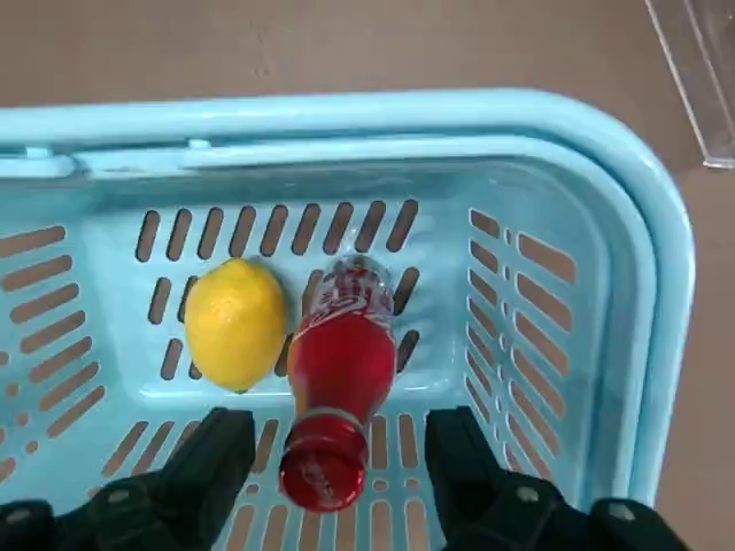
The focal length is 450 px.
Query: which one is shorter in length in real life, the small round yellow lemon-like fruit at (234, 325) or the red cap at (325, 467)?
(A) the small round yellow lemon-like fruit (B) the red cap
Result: B
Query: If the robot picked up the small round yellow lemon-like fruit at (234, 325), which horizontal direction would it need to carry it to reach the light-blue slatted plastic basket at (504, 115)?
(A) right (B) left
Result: A
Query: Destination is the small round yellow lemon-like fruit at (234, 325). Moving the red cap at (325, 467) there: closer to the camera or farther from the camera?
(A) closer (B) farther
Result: B
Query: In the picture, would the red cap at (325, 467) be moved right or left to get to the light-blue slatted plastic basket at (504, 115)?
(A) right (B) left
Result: A
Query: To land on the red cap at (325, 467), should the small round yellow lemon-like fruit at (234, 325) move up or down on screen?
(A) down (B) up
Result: A
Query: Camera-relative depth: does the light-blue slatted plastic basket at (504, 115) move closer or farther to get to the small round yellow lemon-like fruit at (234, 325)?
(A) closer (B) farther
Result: B
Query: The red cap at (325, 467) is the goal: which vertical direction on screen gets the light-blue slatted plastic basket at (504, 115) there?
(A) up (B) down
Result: B
